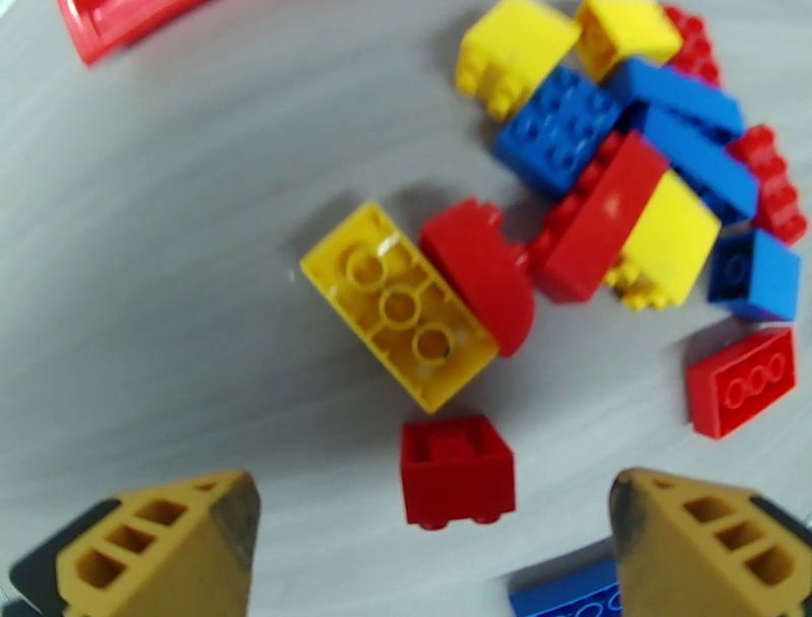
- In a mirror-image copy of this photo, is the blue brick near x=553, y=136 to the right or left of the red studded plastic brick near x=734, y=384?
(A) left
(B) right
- (B) right
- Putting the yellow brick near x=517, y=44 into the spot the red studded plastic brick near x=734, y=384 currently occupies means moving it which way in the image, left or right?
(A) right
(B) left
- (A) right
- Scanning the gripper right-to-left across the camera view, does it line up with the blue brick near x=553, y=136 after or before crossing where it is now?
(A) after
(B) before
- (B) before
